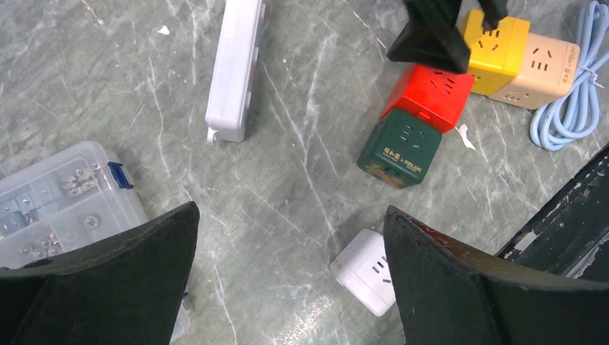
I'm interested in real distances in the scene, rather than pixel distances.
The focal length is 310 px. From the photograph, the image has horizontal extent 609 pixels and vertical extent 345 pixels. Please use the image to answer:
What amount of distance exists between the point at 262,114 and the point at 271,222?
0.387ft

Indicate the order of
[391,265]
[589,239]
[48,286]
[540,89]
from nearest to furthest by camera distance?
[48,286] → [391,265] → [540,89] → [589,239]

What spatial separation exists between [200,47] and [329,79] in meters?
0.15

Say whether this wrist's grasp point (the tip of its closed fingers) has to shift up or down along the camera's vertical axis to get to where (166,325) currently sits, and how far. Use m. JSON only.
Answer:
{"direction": "down", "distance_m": 0.038}

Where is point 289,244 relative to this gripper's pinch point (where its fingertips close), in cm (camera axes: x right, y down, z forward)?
(-0.9, 5.8, 18.5)

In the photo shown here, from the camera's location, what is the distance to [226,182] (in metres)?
0.33

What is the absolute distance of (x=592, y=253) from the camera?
352 mm

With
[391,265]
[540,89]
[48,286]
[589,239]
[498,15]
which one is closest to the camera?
[48,286]

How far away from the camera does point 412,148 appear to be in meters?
0.29

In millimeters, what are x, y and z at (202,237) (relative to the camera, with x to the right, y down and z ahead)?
(-107, 67, 328)

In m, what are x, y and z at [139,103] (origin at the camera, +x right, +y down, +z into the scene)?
(-0.177, -0.076, 0.333)

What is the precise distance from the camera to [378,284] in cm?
28.0

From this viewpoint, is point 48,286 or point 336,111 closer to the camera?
point 48,286

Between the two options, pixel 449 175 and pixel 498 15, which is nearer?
pixel 498 15

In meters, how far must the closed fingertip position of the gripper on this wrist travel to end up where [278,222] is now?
0.19

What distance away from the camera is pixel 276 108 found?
1.126 feet

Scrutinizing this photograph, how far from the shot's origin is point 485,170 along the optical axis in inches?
13.99

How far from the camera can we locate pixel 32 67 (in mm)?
327

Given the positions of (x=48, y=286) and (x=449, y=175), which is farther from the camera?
(x=449, y=175)

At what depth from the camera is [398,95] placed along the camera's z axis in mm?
306

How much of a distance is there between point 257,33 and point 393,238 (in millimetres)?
223

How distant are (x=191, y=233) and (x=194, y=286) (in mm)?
218

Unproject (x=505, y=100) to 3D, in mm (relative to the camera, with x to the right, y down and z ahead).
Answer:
(226, -82, 343)

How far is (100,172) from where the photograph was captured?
28.3 centimetres

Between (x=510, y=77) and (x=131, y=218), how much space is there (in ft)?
1.28

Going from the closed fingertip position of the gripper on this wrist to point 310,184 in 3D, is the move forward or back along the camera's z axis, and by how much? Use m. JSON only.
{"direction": "forward", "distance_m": 0.191}

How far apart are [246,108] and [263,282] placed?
0.18 metres
